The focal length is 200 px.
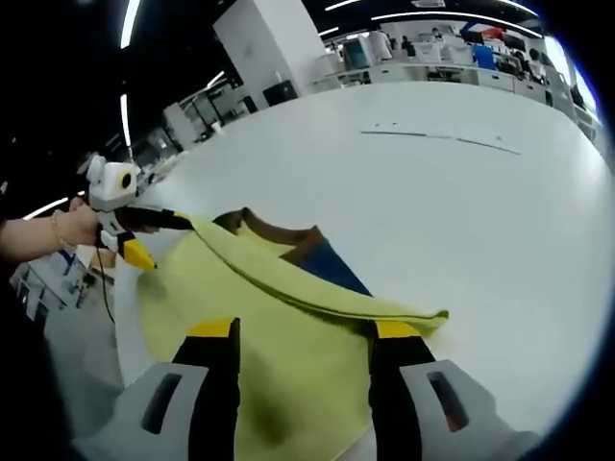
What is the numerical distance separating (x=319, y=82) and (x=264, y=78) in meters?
0.821

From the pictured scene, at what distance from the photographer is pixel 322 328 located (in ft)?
0.408

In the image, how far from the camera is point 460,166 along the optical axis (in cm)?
18.2

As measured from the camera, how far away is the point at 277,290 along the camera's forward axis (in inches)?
6.21

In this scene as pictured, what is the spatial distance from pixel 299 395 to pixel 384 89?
2.667ft

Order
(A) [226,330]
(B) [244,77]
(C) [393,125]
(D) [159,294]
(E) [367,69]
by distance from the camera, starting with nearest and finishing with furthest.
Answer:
(A) [226,330] < (D) [159,294] < (C) [393,125] < (E) [367,69] < (B) [244,77]

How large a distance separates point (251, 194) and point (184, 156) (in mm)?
1295

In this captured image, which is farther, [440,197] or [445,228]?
[440,197]

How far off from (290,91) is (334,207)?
2.704m

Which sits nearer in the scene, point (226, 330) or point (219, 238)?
point (226, 330)

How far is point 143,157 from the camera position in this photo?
175.79 inches

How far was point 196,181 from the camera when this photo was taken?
1.772 ft

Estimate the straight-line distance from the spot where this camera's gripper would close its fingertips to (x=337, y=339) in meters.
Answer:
0.021

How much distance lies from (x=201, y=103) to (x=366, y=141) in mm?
6619

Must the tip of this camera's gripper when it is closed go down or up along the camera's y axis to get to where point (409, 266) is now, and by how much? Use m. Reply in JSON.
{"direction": "up", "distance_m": 0.029}

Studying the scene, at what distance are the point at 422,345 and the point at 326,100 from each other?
2.690 feet

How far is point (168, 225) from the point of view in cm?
28.7

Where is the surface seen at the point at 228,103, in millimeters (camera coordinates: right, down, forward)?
(-2162, -3692, 4720)

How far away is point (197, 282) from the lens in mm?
205

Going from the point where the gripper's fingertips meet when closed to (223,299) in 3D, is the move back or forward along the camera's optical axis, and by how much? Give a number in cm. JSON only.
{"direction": "forward", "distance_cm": 4.8}

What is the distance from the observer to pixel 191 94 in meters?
4.293

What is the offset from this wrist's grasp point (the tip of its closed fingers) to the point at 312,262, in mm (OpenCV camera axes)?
(-4, -30, 38)

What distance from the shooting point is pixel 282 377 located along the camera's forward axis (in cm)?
10.8

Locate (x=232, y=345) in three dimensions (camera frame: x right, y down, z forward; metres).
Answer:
(-0.033, 0.053, 0.080)

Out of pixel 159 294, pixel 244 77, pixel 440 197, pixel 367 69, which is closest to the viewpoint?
pixel 440 197

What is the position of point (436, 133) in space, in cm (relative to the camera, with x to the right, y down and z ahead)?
(21.2, -15.6, 24.7)

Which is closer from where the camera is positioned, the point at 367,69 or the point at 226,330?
the point at 226,330
